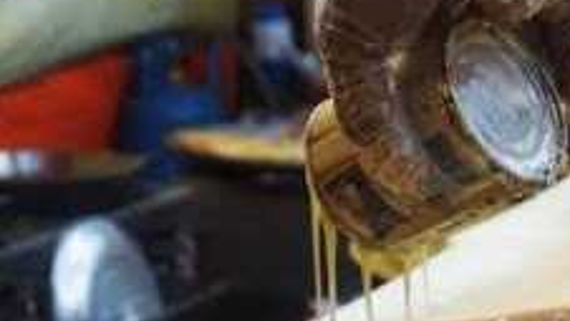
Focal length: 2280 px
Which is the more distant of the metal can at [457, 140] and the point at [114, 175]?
point at [114, 175]
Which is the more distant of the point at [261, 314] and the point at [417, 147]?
point at [261, 314]
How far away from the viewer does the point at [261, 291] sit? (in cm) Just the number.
200
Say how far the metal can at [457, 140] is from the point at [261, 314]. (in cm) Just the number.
112
